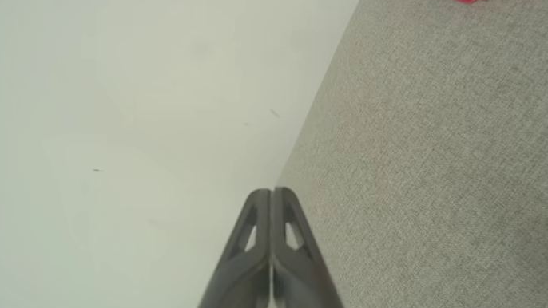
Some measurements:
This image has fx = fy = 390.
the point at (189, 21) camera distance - 53.1 cm
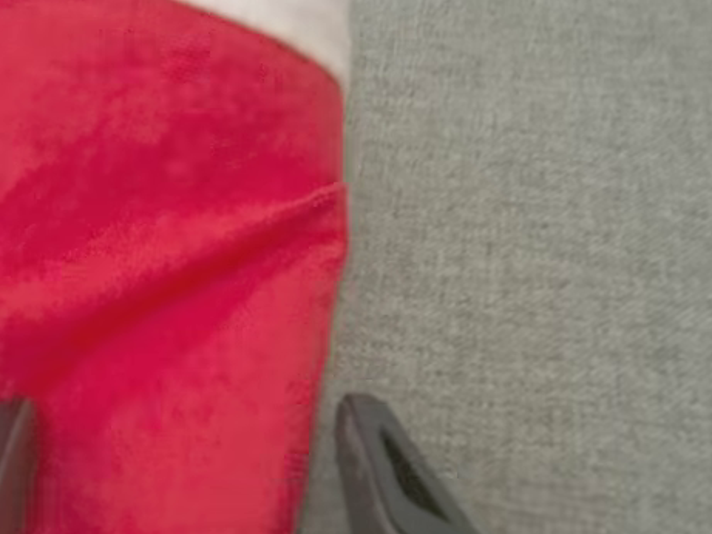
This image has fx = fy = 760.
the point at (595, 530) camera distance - 9.0 cm
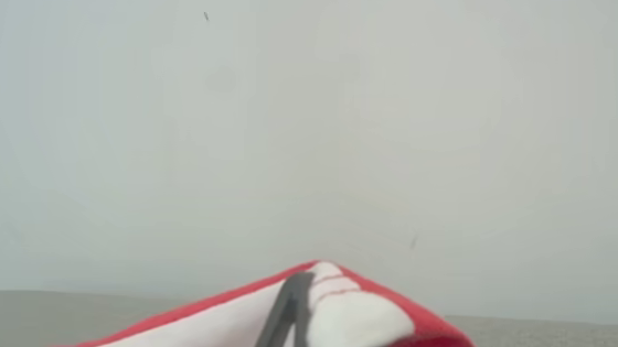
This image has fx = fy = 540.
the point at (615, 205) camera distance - 47.6 cm
